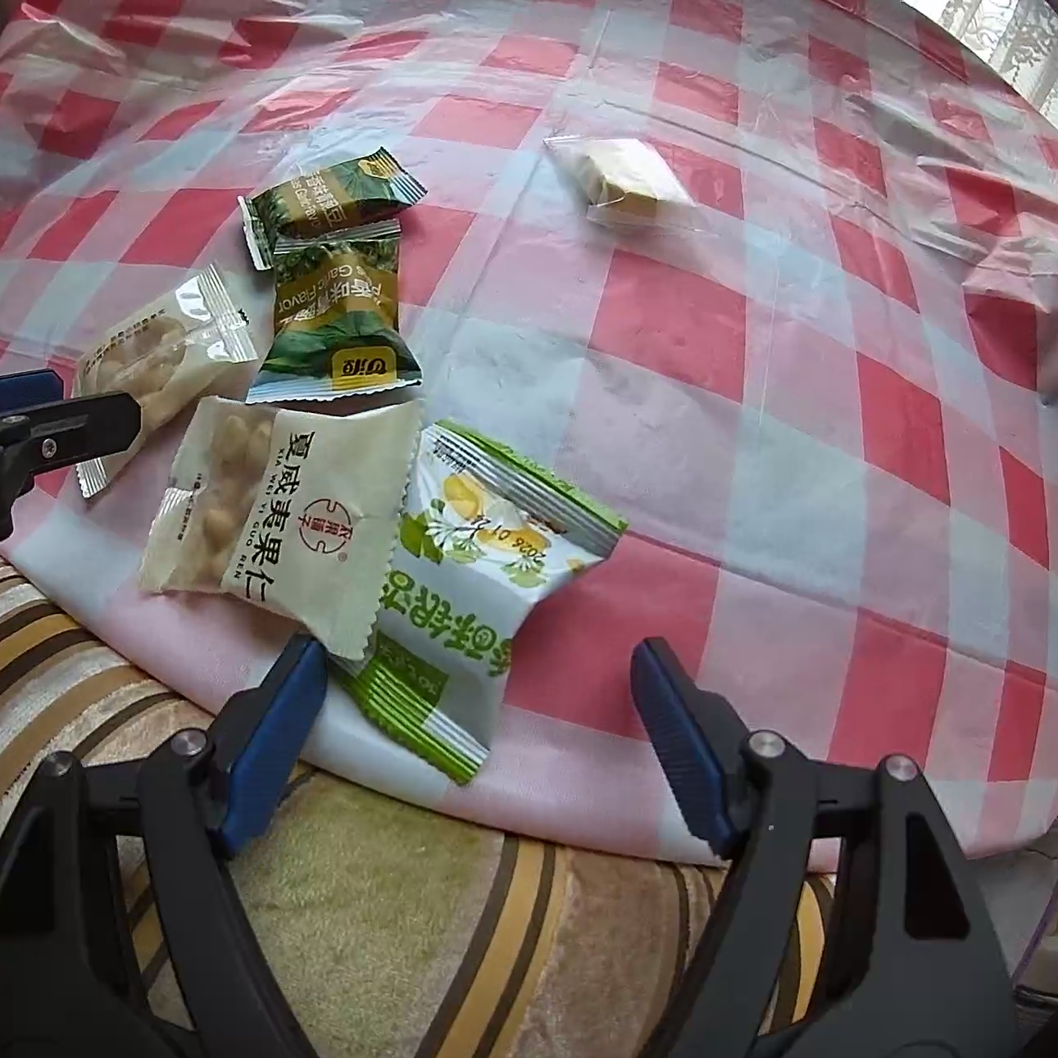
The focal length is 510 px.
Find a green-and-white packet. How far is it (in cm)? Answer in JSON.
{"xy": [497, 530], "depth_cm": 11.6}
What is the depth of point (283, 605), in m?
0.113
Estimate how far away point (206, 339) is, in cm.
14.6
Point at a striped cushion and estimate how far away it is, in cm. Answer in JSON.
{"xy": [415, 933], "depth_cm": 7.5}
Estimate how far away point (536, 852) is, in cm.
10.5
